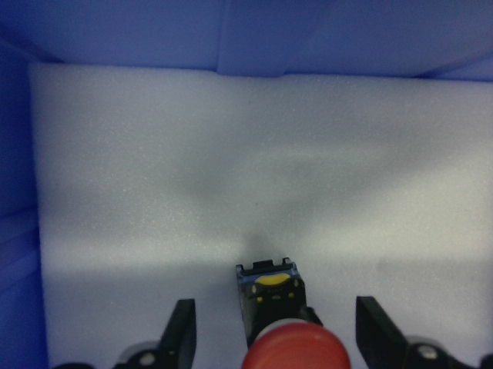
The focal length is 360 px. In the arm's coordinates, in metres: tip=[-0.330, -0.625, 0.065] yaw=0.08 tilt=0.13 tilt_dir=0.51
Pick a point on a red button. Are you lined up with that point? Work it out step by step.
Red button: at (295, 345)
Spot straight below the gripper: (274, 313)
Gap right in the image ≈ 0.001 m
Gap up in the image ≈ 0.004 m
Image right, in the arm's axes = (cos(yaw), sin(yaw)) = (cos(0.08), sin(0.08)) = (0.997, 0.080)
Image up, in the arm's axes = (-sin(yaw), cos(yaw)) = (-0.080, 0.997)
Move = gap right * image right + gap up * image up = 0.001 * (0.997, 0.080) + 0.004 * (-0.080, 0.997) = (0.001, 0.004) m
Target = tip + move = (-0.330, -0.625) + (0.001, 0.004) = (-0.329, -0.621) m
Length of the move = sqrt(0.001^2 + 0.004^2) = 0.004 m
Lined up (within 0.02 m)? 0.004 < 0.02, so yes
